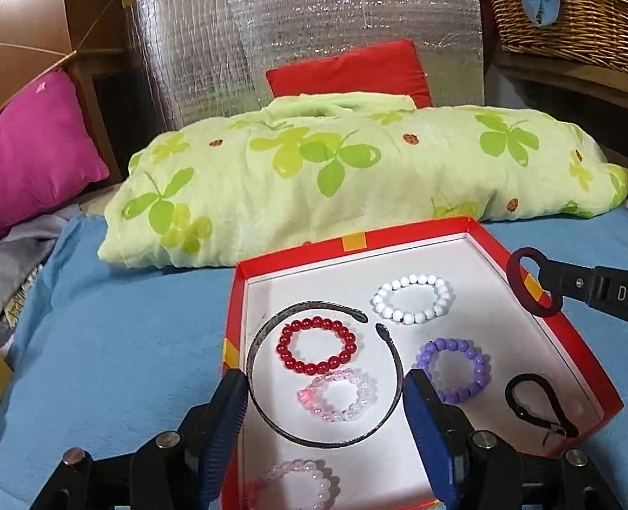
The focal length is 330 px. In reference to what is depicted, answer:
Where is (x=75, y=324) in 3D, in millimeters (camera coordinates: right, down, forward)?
(-328, 85, 362)

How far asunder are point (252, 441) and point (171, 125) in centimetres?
96.2

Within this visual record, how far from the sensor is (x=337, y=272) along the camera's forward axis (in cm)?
33.9

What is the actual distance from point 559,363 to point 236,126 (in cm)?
49.9

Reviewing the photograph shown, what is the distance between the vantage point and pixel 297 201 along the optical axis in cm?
36.3

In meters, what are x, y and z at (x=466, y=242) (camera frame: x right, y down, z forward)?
(0.172, -0.018, 0.347)

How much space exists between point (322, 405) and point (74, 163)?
68.3 centimetres

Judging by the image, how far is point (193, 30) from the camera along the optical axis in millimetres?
733

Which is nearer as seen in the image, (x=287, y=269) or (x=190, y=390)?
(x=190, y=390)

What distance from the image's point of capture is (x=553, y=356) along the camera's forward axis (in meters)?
0.205

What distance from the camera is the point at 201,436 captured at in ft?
0.242

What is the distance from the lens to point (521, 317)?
0.245m

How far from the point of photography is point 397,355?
240 mm

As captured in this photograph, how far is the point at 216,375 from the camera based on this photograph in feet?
0.851

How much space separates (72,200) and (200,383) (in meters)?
0.614

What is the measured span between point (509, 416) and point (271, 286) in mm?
253

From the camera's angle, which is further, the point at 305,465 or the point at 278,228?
the point at 278,228

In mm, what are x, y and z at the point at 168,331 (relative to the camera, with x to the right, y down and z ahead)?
(-153, 77, 317)

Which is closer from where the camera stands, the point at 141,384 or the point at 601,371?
the point at 601,371

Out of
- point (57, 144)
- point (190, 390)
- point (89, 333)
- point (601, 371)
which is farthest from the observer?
point (57, 144)

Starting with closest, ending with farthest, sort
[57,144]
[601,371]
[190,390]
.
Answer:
[601,371]
[190,390]
[57,144]

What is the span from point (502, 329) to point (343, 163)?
234mm

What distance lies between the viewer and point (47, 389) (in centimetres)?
26.5
